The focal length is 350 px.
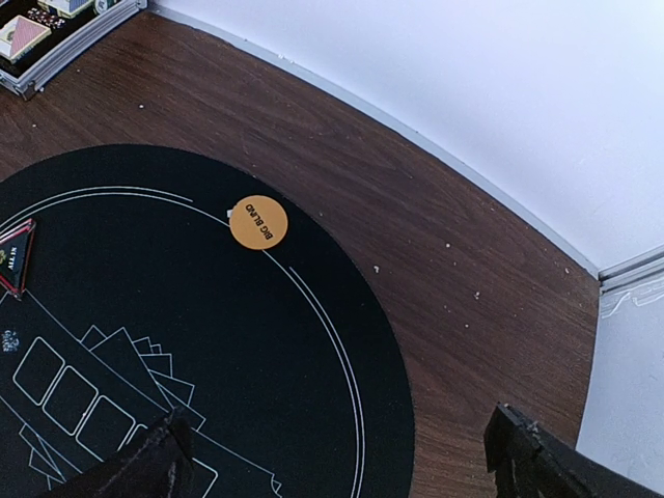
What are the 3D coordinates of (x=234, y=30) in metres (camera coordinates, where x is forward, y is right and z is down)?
(0.374, -0.128, -0.271)

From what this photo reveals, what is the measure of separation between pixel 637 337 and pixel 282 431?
1.551 feet

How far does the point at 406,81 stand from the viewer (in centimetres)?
35.3

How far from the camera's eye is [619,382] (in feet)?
1.12

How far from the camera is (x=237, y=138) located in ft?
1.03

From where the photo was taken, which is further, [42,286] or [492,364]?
[492,364]

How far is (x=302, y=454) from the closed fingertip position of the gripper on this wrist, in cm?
17.7

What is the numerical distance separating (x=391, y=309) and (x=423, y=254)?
66 mm

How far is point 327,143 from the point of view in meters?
0.34

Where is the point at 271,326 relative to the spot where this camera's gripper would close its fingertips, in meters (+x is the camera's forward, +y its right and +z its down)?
(0.171, -0.052, 0.007)

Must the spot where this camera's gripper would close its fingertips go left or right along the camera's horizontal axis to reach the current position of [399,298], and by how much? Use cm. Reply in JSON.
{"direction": "right", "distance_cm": 5.4}

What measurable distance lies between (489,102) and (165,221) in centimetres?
33.7

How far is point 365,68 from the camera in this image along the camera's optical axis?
35.9 centimetres

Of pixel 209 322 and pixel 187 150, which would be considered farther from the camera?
pixel 187 150

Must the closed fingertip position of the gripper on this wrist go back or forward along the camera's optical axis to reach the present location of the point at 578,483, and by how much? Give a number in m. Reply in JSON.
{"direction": "back", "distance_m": 0.043}

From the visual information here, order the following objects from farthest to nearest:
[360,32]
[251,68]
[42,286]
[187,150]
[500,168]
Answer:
[500,168] → [251,68] → [360,32] → [187,150] → [42,286]

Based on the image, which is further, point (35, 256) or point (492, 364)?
point (492, 364)

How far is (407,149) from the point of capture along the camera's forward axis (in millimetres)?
374

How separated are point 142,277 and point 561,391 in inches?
17.50

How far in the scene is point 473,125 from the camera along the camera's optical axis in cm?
36.5

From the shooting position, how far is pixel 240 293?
26.5cm

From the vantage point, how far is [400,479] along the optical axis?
245 millimetres

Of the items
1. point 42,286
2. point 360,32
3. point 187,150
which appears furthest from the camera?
point 360,32

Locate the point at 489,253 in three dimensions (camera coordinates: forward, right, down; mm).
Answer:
(359, 165, 8)

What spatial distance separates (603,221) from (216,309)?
0.47 m

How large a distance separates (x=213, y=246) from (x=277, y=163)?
0.10m

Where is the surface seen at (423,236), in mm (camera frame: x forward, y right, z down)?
(340, 85, -10)
